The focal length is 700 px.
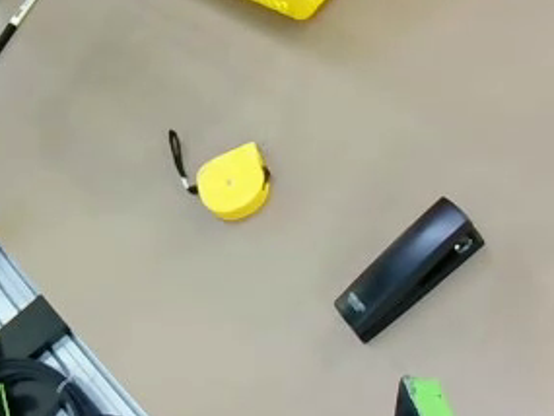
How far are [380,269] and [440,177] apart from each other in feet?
0.364

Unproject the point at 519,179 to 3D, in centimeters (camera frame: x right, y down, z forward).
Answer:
(19.2, -2.1, 53.5)

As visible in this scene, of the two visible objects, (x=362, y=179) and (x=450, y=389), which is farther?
(x=362, y=179)

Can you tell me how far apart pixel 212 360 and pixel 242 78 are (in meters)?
0.272

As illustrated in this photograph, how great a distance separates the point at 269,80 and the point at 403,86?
12.9 centimetres

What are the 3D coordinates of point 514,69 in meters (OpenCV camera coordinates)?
(0.206, -0.117, 0.577)

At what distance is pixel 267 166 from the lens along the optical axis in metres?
0.614

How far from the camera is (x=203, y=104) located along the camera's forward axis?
2.199 ft

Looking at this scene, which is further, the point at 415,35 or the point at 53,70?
the point at 53,70

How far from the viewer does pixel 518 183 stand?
0.534 metres

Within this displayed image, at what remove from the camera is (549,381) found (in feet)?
1.524

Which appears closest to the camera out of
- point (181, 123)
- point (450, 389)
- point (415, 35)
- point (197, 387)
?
point (450, 389)

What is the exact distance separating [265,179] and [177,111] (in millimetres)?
139

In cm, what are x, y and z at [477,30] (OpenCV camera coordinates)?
(18.2, -15.7, 60.4)

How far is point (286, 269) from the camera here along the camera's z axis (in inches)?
22.38

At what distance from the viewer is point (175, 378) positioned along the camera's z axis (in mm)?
556

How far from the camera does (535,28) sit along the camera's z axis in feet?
1.924

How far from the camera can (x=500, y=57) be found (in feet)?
1.922

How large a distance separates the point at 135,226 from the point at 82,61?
0.773ft

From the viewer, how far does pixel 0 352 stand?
785mm

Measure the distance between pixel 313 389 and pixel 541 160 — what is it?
9.88 inches

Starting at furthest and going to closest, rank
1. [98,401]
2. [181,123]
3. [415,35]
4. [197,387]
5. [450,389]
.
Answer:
[98,401]
[181,123]
[415,35]
[197,387]
[450,389]

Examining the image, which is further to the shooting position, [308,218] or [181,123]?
[181,123]
